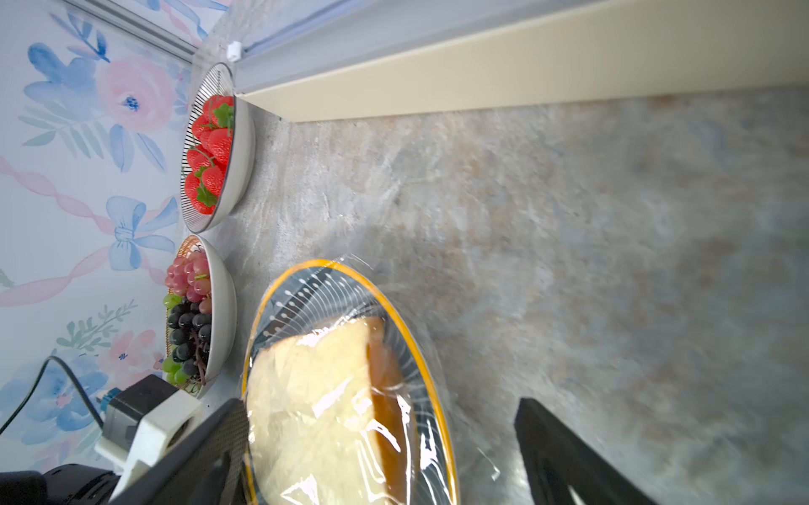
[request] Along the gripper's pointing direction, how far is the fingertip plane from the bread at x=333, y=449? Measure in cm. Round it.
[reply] 3 cm
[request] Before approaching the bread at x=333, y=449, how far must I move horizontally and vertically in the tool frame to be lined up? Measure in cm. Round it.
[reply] left 3 cm, down 6 cm
